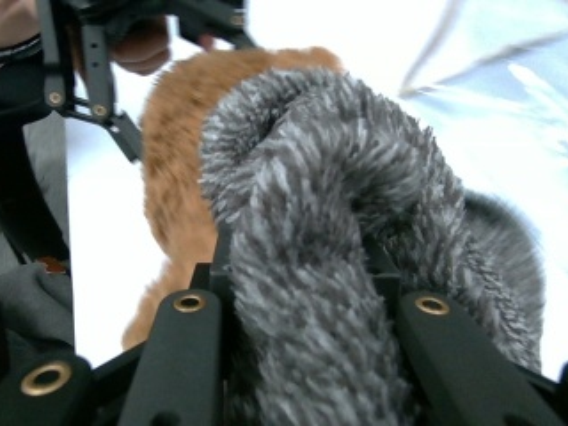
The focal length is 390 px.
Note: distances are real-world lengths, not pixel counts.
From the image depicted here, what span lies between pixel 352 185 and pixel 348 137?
0.033ft

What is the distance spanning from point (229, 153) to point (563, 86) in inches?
13.63

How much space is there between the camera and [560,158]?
289 mm

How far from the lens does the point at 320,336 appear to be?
67 mm

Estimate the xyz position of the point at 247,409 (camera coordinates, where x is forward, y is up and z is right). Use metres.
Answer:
(0.067, -0.034, -0.006)

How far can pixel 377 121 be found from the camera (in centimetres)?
8.9

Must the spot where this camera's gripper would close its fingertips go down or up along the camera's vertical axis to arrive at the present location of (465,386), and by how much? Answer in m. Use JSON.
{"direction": "down", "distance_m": 0.017}

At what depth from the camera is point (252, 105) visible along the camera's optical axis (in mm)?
93

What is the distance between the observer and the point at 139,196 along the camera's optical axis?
12.34 inches

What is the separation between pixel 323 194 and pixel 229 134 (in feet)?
0.102

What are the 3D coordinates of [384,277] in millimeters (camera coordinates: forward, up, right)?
(79, -13, 20)

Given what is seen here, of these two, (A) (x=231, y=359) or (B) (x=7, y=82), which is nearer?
(A) (x=231, y=359)

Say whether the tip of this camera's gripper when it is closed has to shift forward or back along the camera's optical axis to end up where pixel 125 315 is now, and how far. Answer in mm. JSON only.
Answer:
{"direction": "forward", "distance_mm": 141}

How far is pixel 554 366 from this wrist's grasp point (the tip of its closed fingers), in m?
0.187

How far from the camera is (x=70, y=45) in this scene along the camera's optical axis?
0.197m

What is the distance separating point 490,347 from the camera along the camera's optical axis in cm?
6.3

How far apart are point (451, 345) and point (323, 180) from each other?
0.037m

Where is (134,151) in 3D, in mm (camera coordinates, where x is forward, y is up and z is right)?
(193, 32, -77)

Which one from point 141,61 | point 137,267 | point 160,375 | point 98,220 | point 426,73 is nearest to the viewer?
point 160,375

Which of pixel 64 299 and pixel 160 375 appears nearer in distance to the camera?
pixel 160 375

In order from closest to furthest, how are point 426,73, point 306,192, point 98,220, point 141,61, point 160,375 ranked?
1. point 160,375
2. point 306,192
3. point 141,61
4. point 98,220
5. point 426,73

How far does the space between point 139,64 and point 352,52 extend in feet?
0.749

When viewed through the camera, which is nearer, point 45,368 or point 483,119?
point 45,368

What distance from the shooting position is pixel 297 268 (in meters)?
0.073

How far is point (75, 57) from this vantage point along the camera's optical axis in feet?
0.659

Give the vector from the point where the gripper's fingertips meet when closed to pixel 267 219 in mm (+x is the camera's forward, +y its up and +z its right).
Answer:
(-37, 5, -2)

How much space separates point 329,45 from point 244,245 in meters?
0.379
